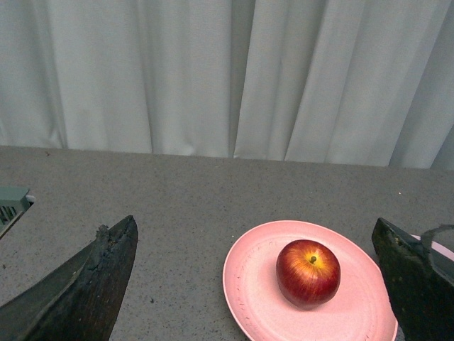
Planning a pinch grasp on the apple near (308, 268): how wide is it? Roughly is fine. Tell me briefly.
3 inches
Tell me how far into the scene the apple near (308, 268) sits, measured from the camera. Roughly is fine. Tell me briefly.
Around 13 inches.
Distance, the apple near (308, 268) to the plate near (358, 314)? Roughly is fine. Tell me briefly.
Approximately 4 inches.
